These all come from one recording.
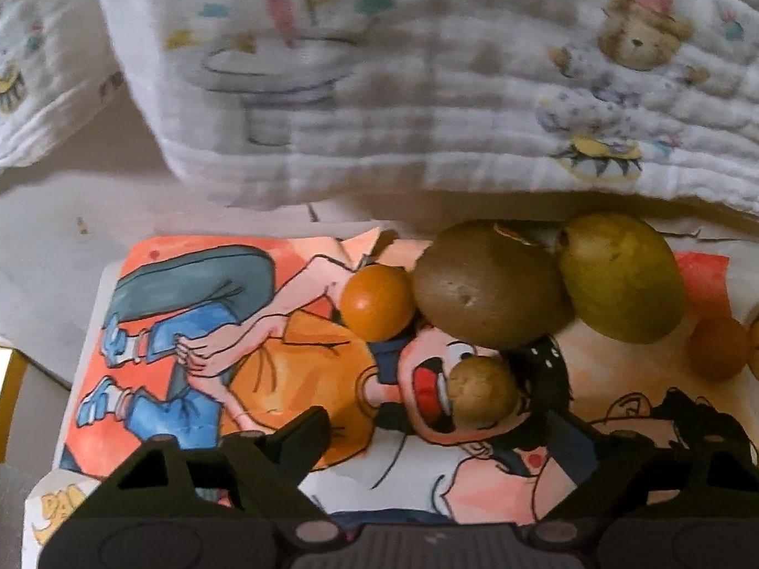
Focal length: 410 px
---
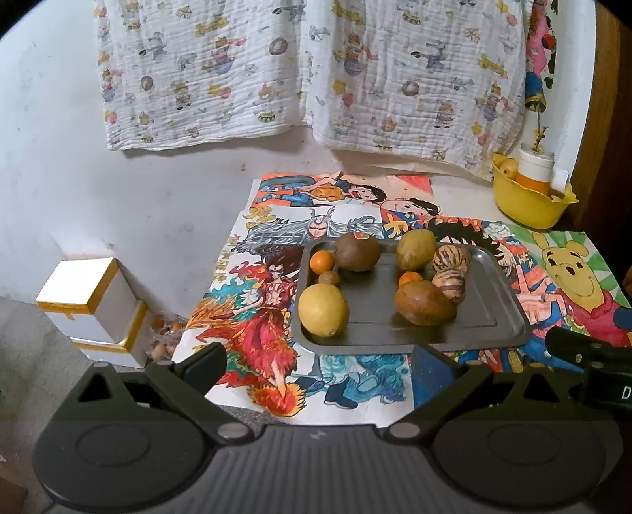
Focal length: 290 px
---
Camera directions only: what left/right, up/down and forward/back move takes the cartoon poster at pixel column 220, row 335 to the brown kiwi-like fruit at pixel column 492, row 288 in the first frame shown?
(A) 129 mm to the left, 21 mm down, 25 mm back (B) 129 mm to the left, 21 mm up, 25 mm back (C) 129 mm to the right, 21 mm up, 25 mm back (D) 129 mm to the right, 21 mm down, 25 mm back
C
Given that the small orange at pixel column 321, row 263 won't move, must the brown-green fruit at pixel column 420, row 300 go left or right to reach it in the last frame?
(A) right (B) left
B
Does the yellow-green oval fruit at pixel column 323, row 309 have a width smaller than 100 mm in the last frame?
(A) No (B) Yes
B
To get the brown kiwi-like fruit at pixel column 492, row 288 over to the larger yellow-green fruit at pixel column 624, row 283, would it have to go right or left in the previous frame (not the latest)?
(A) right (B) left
A
